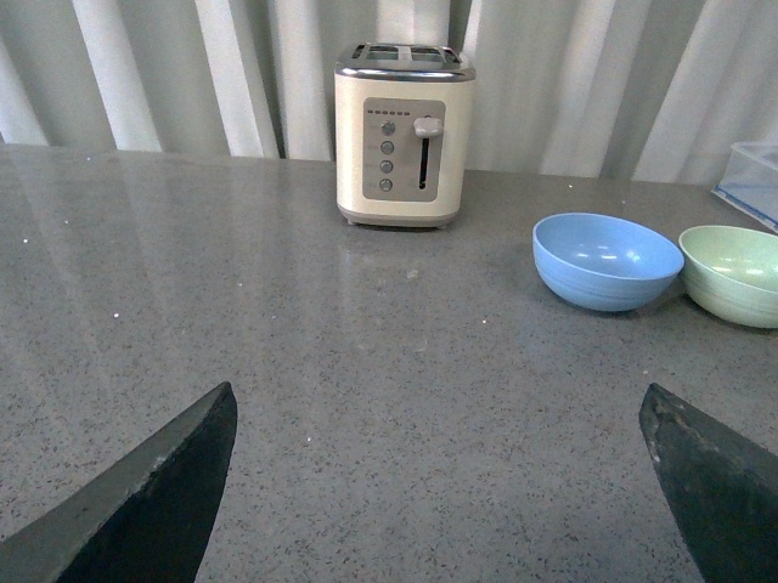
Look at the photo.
Input: How far forward, along the gripper's axis, is the toaster from the tips of the jaws?
Output: 44.5cm
Input: by how far is the toaster above or below the gripper axis in the wrist cam image
Output: up by 0.3cm
